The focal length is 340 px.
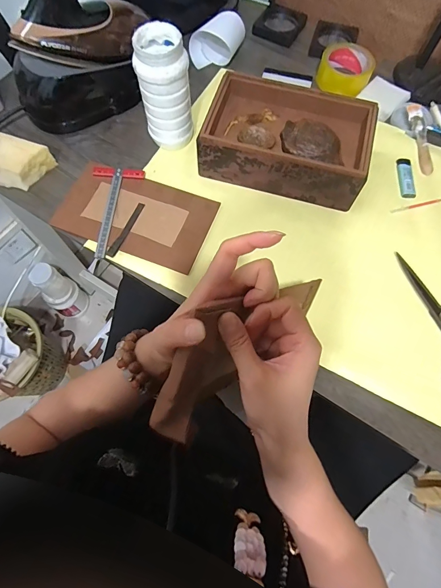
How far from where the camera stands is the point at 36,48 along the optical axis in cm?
52.9

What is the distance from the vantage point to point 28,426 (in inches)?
14.32

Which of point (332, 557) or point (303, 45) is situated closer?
point (332, 557)

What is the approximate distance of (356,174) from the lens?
0.492 metres

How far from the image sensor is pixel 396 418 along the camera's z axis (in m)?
0.447

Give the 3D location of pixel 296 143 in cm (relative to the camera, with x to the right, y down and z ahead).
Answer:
(11.9, -23.6, 53.3)

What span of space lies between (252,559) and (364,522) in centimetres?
97.7

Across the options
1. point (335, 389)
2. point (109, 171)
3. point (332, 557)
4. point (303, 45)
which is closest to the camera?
point (332, 557)

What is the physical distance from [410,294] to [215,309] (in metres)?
0.373

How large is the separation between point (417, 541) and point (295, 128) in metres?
1.168

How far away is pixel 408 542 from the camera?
0.985 meters

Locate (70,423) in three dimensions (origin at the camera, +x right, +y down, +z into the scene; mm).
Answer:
(-159, 137, 360)

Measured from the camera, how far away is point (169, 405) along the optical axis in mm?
283

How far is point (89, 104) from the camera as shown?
618 mm

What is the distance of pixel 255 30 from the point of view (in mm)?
708

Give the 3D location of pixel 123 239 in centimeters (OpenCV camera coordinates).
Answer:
(-15.4, -8.7, 53.4)

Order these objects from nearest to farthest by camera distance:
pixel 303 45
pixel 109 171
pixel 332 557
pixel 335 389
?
pixel 332 557 < pixel 335 389 < pixel 109 171 < pixel 303 45

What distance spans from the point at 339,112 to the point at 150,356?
0.494 meters

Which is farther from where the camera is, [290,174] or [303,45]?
[303,45]

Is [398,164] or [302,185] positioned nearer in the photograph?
[302,185]

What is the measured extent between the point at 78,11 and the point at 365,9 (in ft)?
1.841

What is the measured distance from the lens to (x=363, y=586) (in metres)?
0.314

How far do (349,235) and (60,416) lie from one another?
480mm
